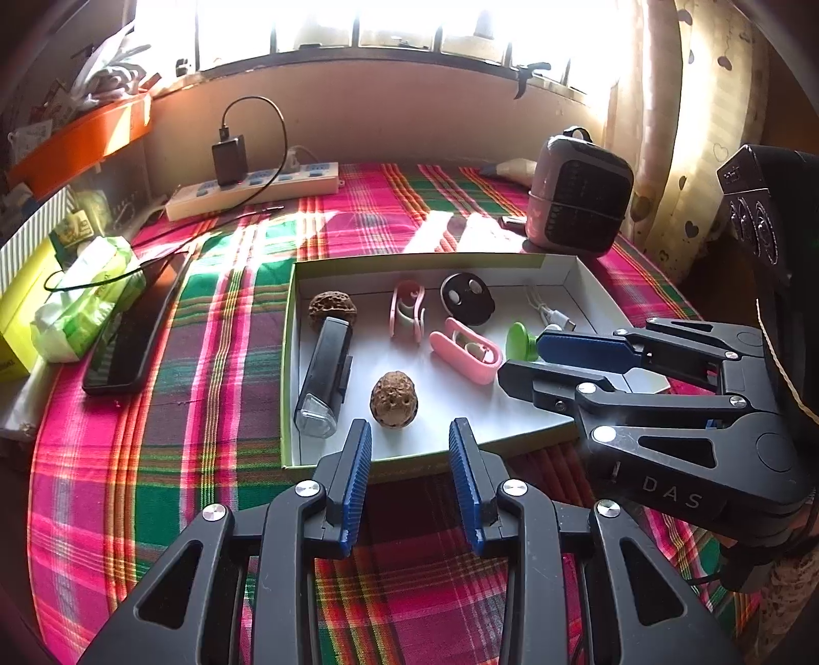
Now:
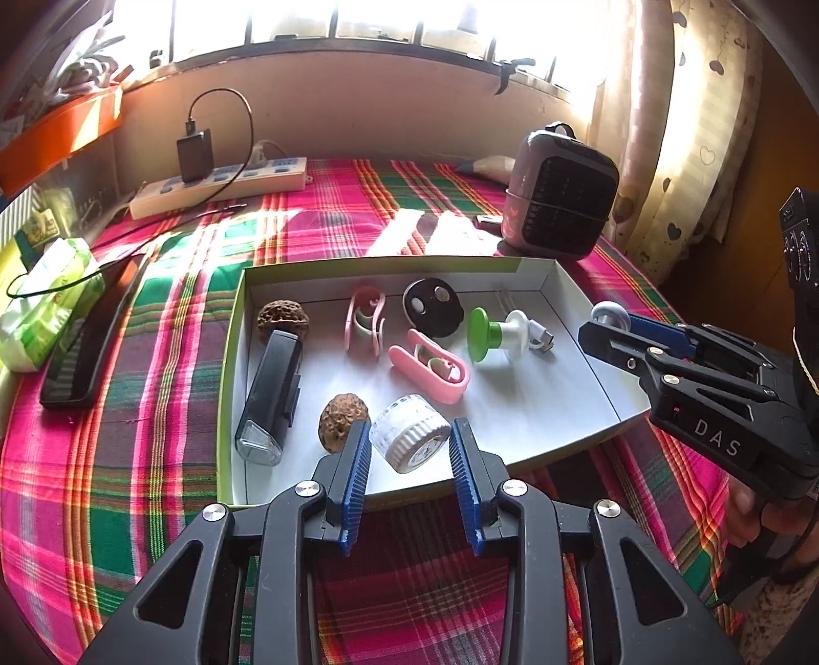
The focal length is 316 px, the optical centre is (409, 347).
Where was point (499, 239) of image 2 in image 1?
[524, 238]
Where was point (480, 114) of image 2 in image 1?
[501, 118]
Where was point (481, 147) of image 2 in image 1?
[503, 150]
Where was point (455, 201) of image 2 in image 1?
[481, 203]
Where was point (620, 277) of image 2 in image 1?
[638, 273]
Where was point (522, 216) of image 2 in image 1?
[545, 216]
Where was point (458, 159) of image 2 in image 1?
[482, 162]
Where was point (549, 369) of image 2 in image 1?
hidden
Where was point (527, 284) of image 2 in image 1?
[551, 279]
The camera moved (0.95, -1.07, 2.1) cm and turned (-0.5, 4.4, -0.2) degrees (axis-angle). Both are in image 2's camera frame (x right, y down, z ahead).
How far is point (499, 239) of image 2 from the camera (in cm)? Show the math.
In image 1: (524, 238)
Lens distortion: too large to triangulate
Depth ≈ 31.6 cm
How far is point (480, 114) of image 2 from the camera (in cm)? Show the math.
In image 1: (501, 118)
Lens distortion: too large to triangulate
Depth ≈ 44.8 cm
